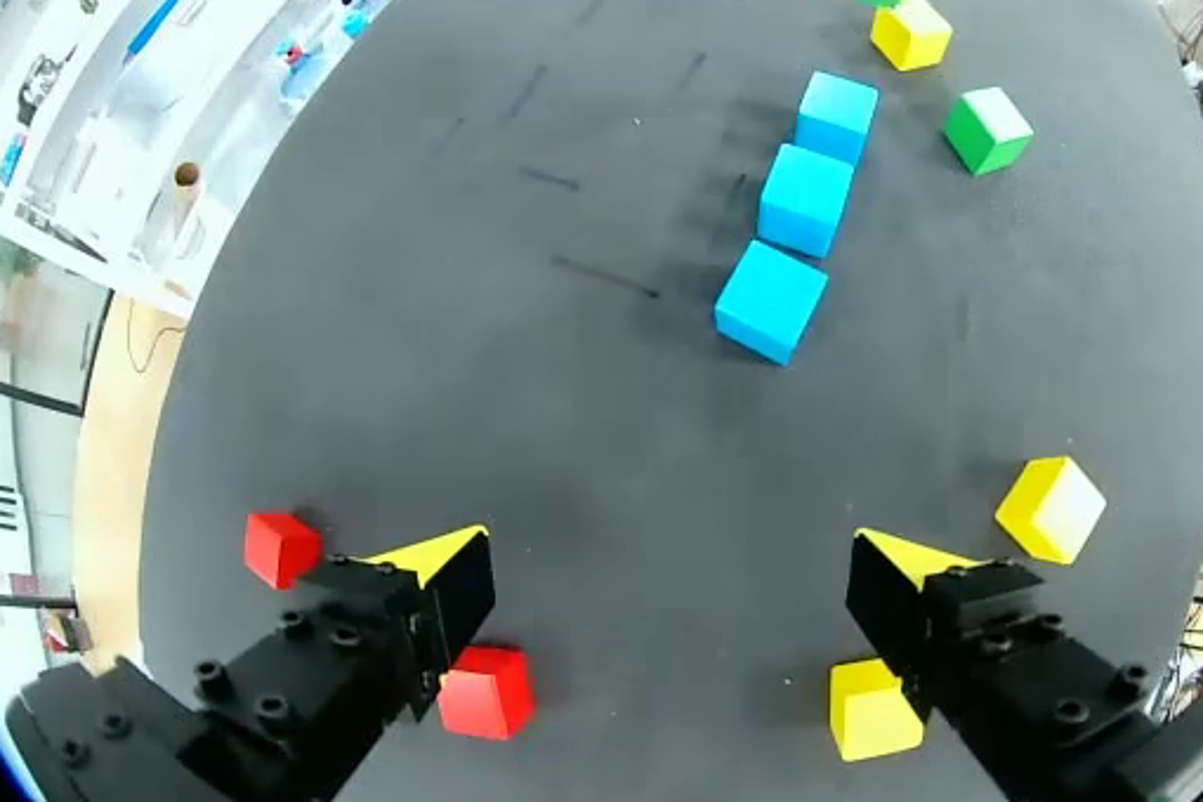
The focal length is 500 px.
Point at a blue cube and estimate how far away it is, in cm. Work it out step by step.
Position in the image: (770, 298)
Opposite edges: (730, 281), (808, 321)
Size in the image = sqrt((808 - 730)^2 + (321 - 281)^2) = 88 px
True size: about 3.0 cm
Depth = focal length * true size / size in the image = 500 * 3.0 / 88 = 17.0 cm
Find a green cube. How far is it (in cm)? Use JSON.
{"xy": [989, 130], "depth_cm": 17.2}
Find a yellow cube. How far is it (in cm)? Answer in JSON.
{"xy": [1053, 508], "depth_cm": 13.4}
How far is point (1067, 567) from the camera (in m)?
0.152
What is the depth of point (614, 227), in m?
0.212
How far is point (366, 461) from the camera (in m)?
0.200
